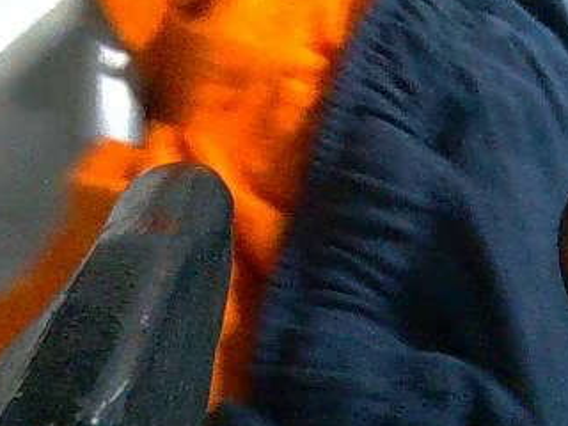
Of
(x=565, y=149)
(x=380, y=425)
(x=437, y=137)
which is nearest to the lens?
(x=380, y=425)

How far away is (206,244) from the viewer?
0.268ft

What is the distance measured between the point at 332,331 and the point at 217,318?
3.71 inches

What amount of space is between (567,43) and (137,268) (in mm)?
371

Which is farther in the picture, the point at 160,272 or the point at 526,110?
the point at 526,110

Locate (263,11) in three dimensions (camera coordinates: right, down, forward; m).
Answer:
(-0.006, -0.056, 0.197)

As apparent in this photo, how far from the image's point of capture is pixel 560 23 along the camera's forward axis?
0.37 metres

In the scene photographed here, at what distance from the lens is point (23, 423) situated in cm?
6.0

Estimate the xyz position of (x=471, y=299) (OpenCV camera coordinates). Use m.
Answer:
(0.053, 0.024, 0.199)

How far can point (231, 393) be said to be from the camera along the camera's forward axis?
0.598ft

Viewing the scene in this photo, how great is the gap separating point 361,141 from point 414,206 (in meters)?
0.02

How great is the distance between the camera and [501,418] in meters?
0.19

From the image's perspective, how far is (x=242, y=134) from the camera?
7.89 inches

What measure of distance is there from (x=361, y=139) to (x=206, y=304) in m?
0.13

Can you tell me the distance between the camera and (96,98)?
191 mm

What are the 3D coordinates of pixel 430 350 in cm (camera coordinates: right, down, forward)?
(3.9, 3.7, 19.2)

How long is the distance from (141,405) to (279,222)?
0.454 feet

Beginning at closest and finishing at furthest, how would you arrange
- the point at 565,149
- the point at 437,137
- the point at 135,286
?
the point at 135,286 < the point at 437,137 < the point at 565,149

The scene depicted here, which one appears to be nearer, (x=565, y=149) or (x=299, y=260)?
(x=299, y=260)

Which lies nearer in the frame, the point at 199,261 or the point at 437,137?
the point at 199,261

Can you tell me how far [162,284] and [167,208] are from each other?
0.01m

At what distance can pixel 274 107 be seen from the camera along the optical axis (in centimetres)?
20.3

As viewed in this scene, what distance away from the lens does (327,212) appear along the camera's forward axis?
7.85 inches
